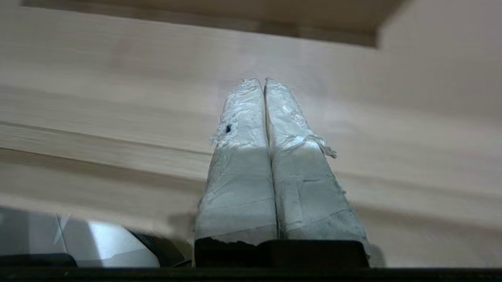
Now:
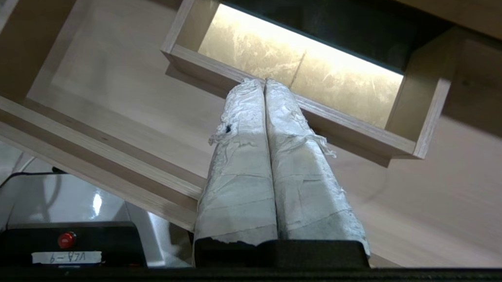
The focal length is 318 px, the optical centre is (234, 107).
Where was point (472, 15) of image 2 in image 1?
out of view
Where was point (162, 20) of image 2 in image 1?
out of view
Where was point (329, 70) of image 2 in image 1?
out of view
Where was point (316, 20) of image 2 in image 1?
out of view
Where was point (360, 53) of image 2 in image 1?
out of view
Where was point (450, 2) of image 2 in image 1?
out of view
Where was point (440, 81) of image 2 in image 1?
out of view
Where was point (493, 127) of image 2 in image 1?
out of view
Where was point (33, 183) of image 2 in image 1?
out of view
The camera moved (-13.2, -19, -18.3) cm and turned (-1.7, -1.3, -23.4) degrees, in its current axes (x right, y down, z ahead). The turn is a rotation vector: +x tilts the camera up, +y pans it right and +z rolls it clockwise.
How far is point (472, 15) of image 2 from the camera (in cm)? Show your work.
Same point in image 1: out of view, so can't triangulate
Estimated depth ≈ 36.2 cm
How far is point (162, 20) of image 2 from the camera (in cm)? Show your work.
Same point in image 1: out of view, so can't triangulate
Estimated depth ≈ 54.5 cm
